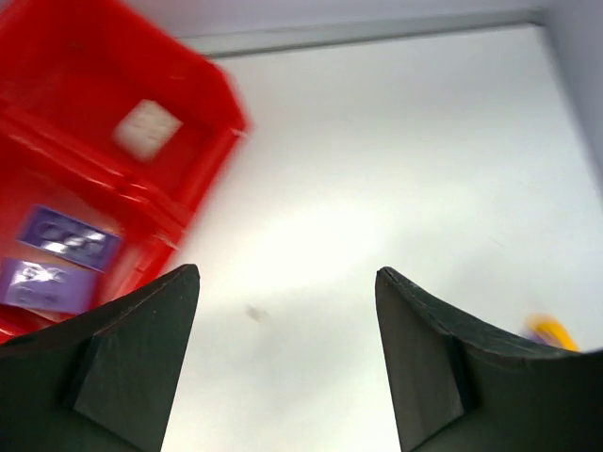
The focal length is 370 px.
Q1. Do you know how far the fingertips are from the red tray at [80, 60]? (in centimeters) Digits only.
A1. 29.1

